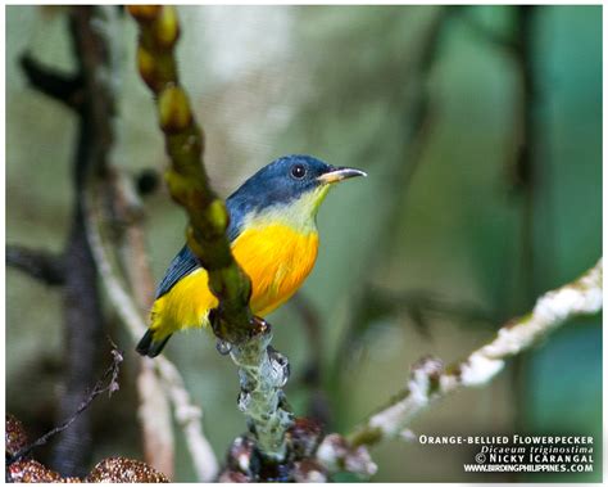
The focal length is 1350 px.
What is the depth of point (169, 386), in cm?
49.3
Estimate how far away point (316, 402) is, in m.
0.504
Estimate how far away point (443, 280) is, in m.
0.504
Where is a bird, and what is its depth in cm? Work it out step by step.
Location: (254, 247)
Edge pixels: (139, 352), (352, 167)
Size in pixels = √((352 − 139)² + (352 − 167)²) = 282 px
Physical size ≈ 9.2 cm
Depth = focal length × physical size / size in pixels = 1350 × 9.2 / 282 = 44.0 cm
